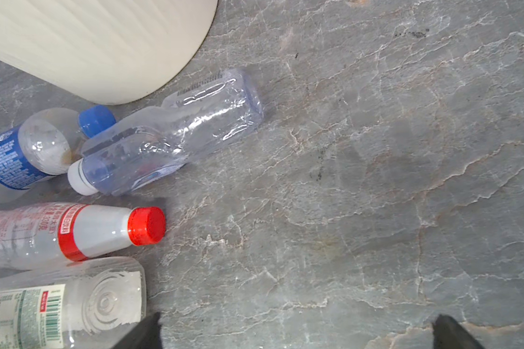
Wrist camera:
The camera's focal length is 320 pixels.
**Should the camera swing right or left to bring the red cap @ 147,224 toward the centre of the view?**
left

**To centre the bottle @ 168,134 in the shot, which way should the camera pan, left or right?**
left

